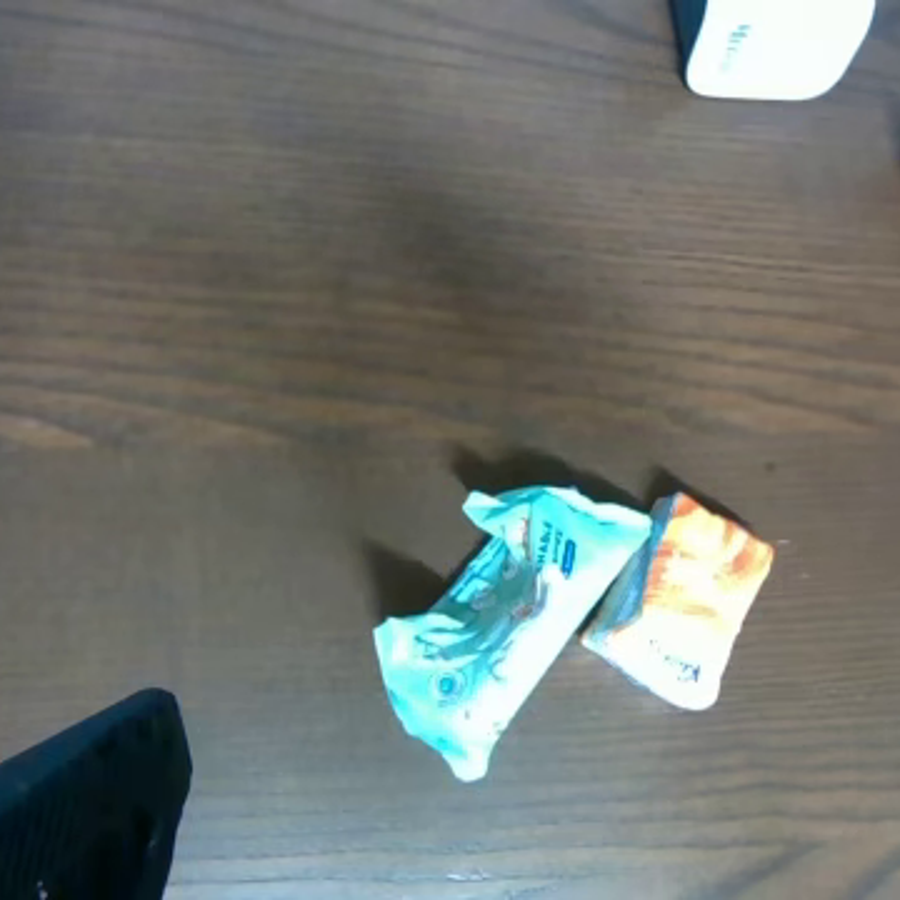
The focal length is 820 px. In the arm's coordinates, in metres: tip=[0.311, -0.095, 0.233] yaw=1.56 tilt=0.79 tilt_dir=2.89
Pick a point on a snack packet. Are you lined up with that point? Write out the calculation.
Snack packet: at (466, 653)
Where the gripper would land if lowered vertically: (429, 713)
Gap right in the image ≈ 0.012 m
Gap up in the image ≈ 0.021 m
Image right, in the arm's axes = (cos(yaw), sin(yaw)) = (cos(1.56), sin(1.56)) = (0.011, 1.000)
Image up, in the arm's axes = (-sin(yaw), cos(yaw)) = (-1.000, 0.011)
Move = gap right × image right + gap up × image up = 0.012 × (0.011, 1.000) + 0.021 × (-1.000, 0.011) = (-0.021, 0.012) m
Target = tip + move = (0.311, -0.095) + (-0.021, 0.012) = (0.290, -0.083) m
Distance to move = √((-0.021)² + 0.012²) = 0.024 m
Lined up (within 0.02 m)? 0.024 ≥ 0.02, so no
